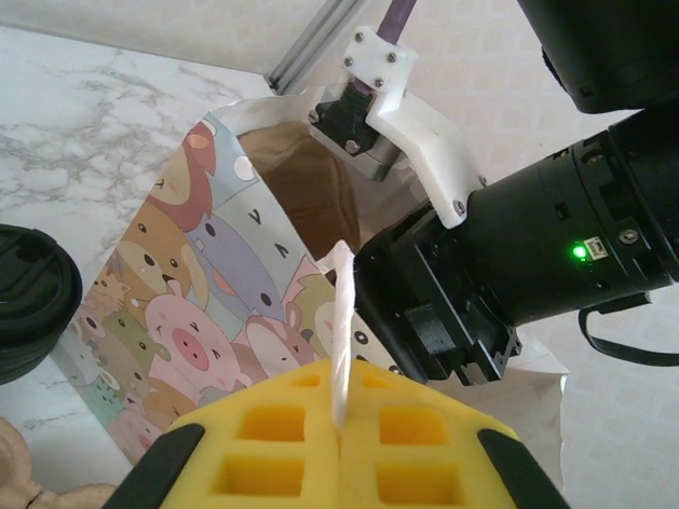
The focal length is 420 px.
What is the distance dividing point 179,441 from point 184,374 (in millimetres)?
183

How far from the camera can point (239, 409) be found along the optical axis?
70 millimetres

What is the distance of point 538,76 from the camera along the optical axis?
551 mm

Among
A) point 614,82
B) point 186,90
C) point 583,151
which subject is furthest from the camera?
point 186,90

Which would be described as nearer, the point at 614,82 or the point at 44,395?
the point at 614,82

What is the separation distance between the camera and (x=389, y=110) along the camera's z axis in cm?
15.9

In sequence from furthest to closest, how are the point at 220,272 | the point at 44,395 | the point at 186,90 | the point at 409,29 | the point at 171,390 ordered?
the point at 409,29, the point at 186,90, the point at 44,395, the point at 171,390, the point at 220,272

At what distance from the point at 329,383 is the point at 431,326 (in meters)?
0.076

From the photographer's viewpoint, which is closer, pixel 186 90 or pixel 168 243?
pixel 168 243

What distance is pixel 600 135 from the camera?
13.6 centimetres

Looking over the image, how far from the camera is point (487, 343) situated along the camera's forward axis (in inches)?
5.86

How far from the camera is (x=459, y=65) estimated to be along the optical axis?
0.606 meters

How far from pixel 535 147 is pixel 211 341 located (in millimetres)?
525

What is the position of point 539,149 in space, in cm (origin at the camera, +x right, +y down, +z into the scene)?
(27.0, -14.2, 56.7)

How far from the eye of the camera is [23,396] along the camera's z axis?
290 millimetres

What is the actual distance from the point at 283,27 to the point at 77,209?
18.14 inches

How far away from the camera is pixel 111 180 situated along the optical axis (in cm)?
42.0

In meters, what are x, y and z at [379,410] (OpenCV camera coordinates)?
(0.007, 0.026, 0.070)

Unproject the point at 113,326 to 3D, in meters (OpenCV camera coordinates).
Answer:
(-0.133, 0.042, 0.247)

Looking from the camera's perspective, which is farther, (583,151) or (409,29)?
(409,29)

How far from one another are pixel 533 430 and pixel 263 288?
0.548 feet

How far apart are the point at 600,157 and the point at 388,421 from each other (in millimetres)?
112

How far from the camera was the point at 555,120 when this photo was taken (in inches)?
21.61
